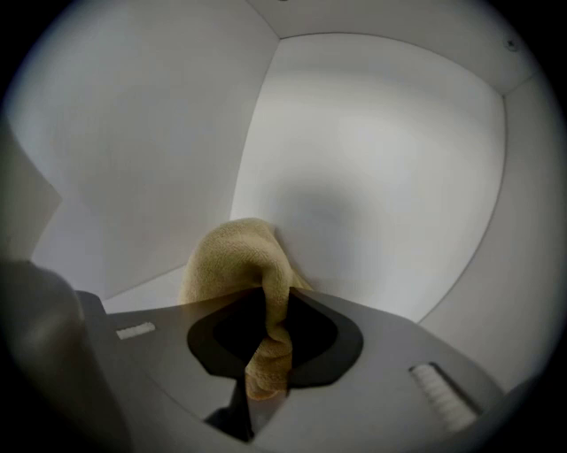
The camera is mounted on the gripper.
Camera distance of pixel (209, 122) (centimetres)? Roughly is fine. 9 centimetres.
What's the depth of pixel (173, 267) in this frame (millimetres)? 118 millimetres.
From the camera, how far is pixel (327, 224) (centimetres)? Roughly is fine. 11 centimetres.
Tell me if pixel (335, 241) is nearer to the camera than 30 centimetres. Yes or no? Yes.
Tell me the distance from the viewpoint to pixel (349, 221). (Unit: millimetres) 103 millimetres.
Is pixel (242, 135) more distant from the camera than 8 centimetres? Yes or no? Yes.
